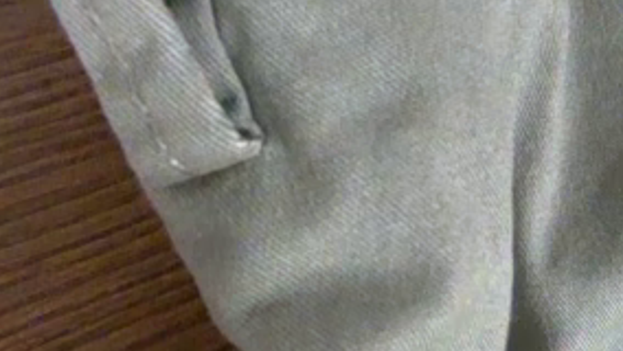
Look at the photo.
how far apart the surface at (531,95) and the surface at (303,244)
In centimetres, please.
5.2 cm
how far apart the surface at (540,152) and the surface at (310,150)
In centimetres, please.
4.5 cm
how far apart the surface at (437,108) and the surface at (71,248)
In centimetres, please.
6.0 cm
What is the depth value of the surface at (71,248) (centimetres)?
11.1 cm
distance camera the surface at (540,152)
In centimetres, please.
12.6 cm
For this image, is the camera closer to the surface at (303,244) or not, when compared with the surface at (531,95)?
yes
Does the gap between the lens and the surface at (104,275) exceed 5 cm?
yes
